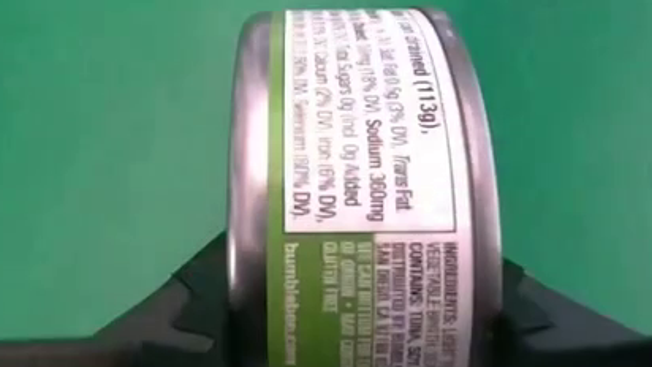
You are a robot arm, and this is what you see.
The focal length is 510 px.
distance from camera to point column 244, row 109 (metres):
0.07
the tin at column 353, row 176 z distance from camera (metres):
0.06
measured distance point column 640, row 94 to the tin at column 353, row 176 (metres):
0.13
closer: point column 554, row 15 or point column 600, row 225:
point column 600, row 225
